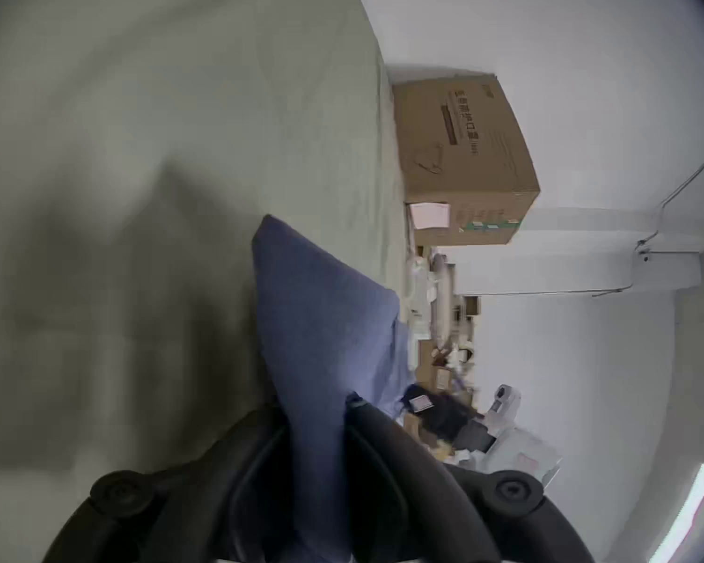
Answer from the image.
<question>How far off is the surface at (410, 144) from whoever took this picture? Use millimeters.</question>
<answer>Approximately 901 mm</answer>
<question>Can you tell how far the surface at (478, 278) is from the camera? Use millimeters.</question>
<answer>Approximately 2907 mm</answer>
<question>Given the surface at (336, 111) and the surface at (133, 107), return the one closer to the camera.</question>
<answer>The surface at (133, 107)</answer>
